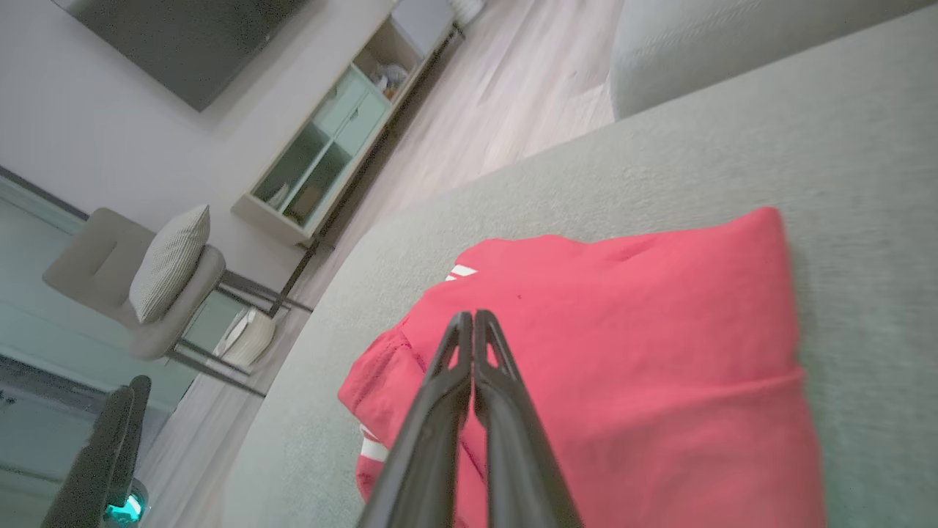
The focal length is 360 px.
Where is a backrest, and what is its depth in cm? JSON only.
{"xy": [92, 270], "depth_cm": 138.0}
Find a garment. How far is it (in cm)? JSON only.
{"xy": [646, 317], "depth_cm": 12.8}
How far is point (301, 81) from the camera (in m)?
2.10
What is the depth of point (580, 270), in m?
0.17
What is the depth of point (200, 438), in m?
1.84
